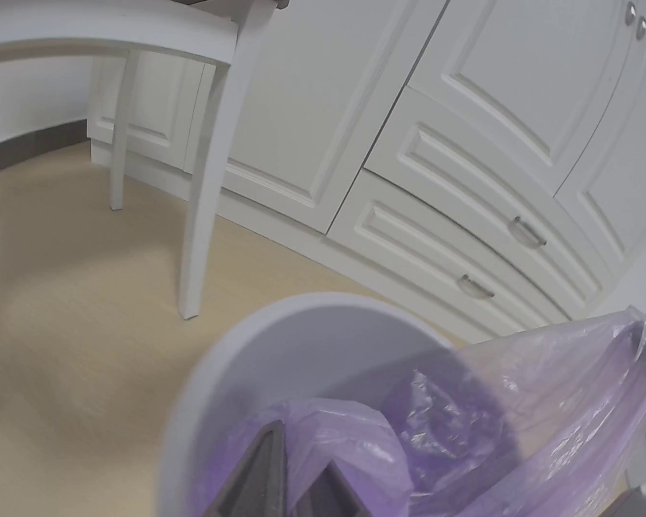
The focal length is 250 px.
Estimate how far point (x=319, y=159) lies from point (x=411, y=270) in the physical scene. Answer in cm. Roughly is fine. 34
Which is farther out, point (x=506, y=204) or point (x=123, y=293)? point (x=506, y=204)
Give me the depth of point (x=319, y=159). Answer in cm. Roughly is fine. 53
what is distance of point (x=234, y=120) to the camera
Answer in cm. Roughly is fine. 22
So how far away from us is point (x=160, y=197) in this picture? Answer in cm. Roughly is fine. 59
I need the actual distance from point (x=506, y=204) to point (x=160, y=197), not the on-screen one. Answer in cm. Roughly is fine. 84
What distance separates point (x=123, y=293) from point (x=218, y=87)? Answer in cm. Roughly is fine. 34
Let me know the depth of point (x=411, y=270). Answer in cm. Roughly is fine. 62
